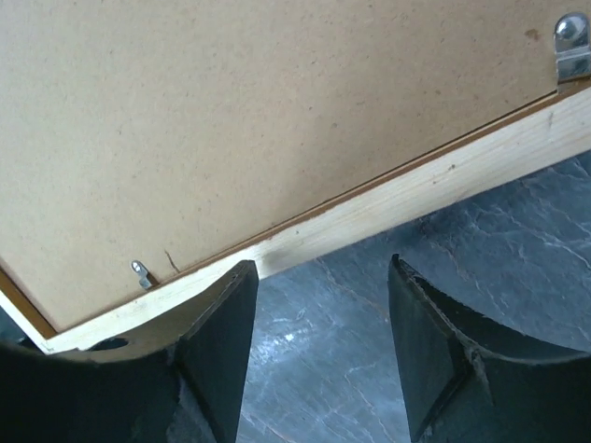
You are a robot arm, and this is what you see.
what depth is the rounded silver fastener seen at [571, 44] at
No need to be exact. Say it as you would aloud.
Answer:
ten centimetres
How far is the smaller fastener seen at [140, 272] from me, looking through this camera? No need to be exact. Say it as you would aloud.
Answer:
twenty-two centimetres
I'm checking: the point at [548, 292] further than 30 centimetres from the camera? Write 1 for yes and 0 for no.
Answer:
0
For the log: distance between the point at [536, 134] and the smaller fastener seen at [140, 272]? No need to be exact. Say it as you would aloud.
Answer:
twenty centimetres
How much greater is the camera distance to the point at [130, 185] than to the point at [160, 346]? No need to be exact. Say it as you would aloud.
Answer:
twelve centimetres
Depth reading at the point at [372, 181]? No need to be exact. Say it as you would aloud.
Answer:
fourteen centimetres
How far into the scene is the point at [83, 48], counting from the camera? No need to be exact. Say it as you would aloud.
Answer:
seventeen centimetres
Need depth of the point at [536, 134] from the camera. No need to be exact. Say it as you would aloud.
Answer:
eleven centimetres
